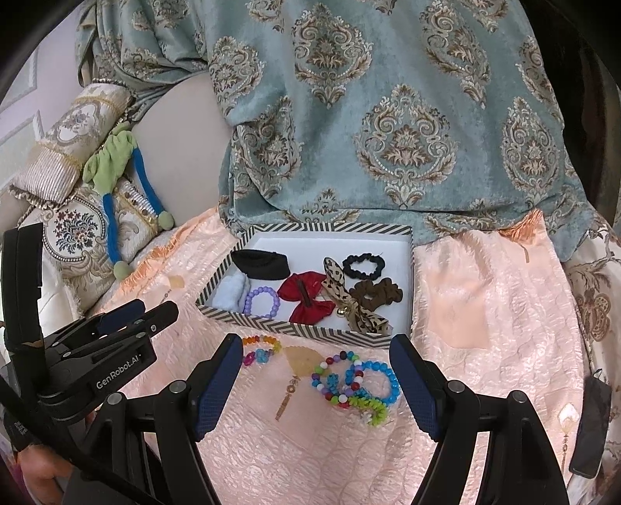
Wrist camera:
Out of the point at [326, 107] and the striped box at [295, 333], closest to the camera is the striped box at [295, 333].
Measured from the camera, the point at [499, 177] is 13 in away.
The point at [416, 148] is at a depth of 16 in.
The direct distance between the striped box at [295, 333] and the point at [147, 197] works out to 33 in.
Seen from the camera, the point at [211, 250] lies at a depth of 21 in.
